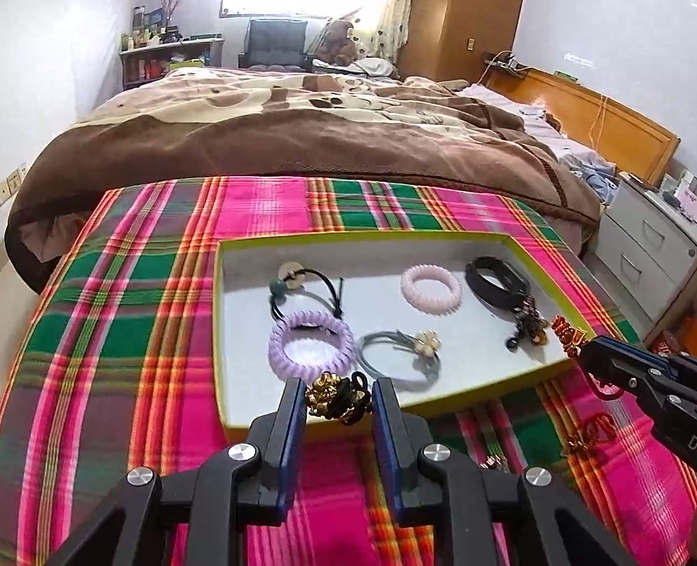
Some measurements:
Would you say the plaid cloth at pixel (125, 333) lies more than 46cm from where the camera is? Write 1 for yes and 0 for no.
0
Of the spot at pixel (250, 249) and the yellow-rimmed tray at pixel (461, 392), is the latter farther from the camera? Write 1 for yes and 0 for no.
0
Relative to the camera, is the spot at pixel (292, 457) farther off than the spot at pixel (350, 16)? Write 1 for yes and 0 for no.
0
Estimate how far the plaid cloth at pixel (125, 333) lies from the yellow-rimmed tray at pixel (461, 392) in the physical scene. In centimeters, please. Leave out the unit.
22.2
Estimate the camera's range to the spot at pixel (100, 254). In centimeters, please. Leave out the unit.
24.8
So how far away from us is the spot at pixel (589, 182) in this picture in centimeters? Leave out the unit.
97.6
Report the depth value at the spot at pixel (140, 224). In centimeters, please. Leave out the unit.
29.3
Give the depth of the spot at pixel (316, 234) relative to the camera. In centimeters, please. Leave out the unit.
26.5
